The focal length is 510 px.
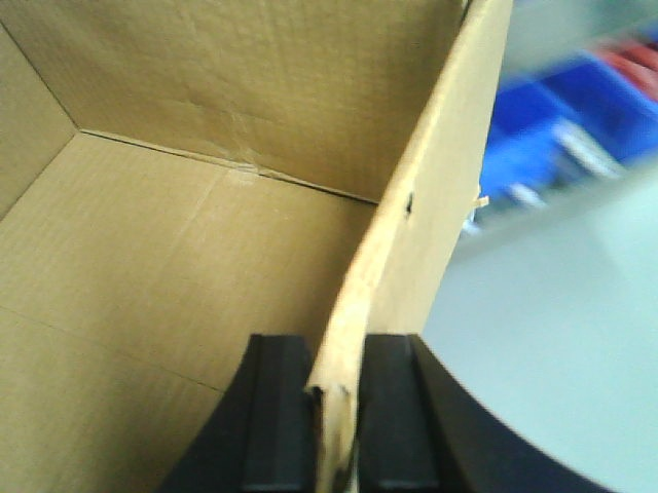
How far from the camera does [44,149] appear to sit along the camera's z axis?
390mm

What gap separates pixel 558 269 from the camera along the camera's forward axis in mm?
1247

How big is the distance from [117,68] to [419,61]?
0.673ft

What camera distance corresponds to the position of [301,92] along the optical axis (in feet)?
0.95

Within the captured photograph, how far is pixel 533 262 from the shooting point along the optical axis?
128.9 centimetres

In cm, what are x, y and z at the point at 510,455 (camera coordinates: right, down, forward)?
(2.4, 3.0, 6.8)

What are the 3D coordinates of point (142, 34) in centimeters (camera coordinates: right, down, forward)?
(-10.8, -11.3, 29.5)

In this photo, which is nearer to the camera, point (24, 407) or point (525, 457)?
point (525, 457)

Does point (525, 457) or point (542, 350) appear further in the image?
point (542, 350)

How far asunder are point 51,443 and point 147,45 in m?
0.23

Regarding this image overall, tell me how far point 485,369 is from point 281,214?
1.03 meters

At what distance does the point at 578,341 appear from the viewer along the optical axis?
3.388 ft

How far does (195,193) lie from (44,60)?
134mm

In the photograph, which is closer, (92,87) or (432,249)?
(432,249)

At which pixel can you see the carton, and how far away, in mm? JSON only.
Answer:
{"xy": [185, 236], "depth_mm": 349}

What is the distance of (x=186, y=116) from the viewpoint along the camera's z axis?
0.35 m

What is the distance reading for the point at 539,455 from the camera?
0.224 feet

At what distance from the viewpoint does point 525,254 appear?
4.267ft
